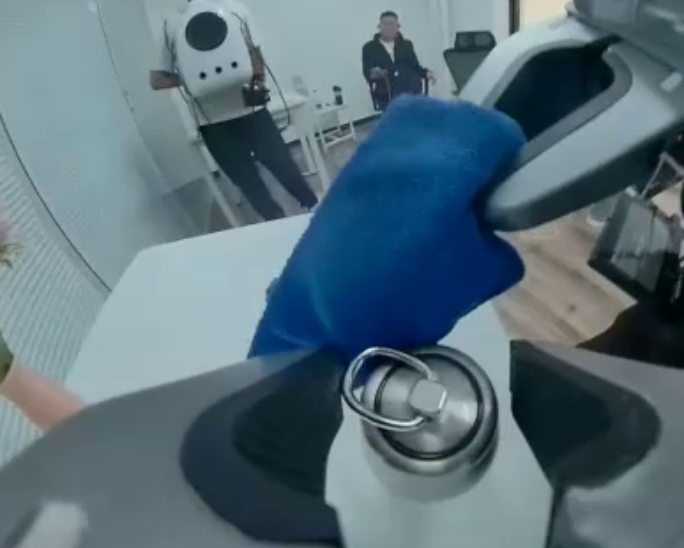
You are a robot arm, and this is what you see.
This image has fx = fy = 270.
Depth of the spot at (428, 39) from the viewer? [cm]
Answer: It's about 211.5 centimetres away.
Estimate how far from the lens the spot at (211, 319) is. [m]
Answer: It's about 0.341 metres away.
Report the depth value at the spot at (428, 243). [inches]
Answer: Roughly 3.7 inches from the viewpoint.
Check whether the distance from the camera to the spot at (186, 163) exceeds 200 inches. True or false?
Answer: false
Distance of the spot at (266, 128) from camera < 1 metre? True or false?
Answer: false
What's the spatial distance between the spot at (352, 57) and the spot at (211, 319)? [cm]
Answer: 286.4 centimetres or so.
